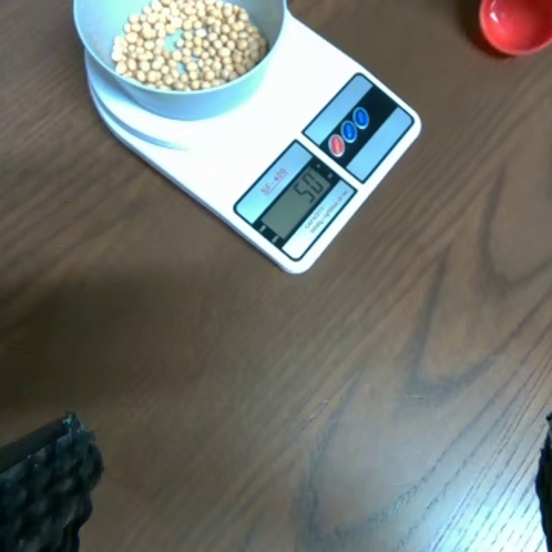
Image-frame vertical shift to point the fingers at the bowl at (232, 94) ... up
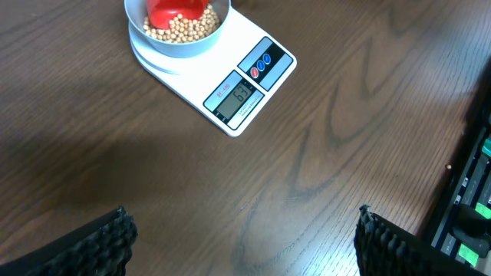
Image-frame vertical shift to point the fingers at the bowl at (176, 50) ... up
